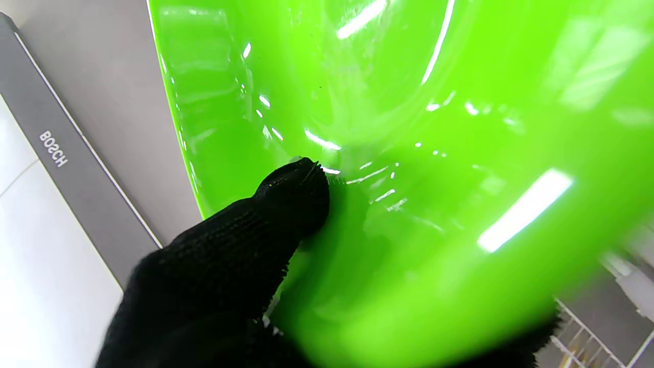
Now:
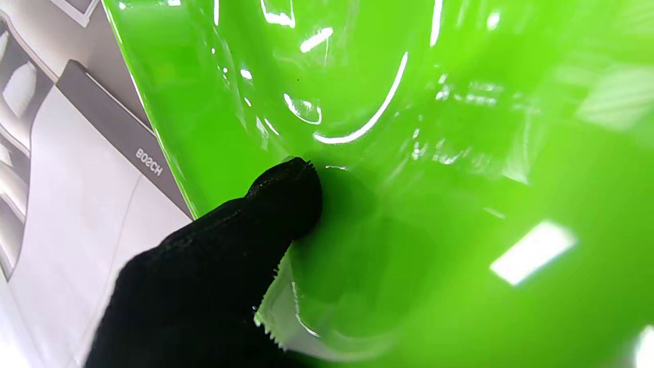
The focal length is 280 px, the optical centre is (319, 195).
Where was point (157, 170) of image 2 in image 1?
[57, 162]
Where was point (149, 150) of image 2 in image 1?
[57, 137]
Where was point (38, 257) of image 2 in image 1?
out of view
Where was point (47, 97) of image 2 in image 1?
out of view
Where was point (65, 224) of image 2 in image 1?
out of view
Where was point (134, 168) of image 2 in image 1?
[28, 152]
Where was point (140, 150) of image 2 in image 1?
[44, 133]
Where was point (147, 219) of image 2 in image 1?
[21, 214]
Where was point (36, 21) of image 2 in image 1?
out of view
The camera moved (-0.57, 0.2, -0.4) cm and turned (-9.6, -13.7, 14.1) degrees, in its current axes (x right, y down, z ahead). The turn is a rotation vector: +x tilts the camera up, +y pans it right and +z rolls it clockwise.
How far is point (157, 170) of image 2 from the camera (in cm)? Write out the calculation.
In image 1: (57, 162)
Lens distortion: small
Without the rotation = (57, 162) rotated by (9.6, 13.7, -14.1) degrees = (153, 171)
Disparity in x = 153 - 157 = -4 px, too small to triangulate
Estimated depth ≈ 35.2 cm
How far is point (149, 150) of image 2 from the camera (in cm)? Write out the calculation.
In image 1: (57, 137)
Lens distortion: small
Without the rotation = (57, 137) rotated by (9.6, 13.7, -14.1) degrees = (146, 151)
Disparity in x = 146 - 149 = -3 px, too small to triangulate
Estimated depth ≈ 35.9 cm
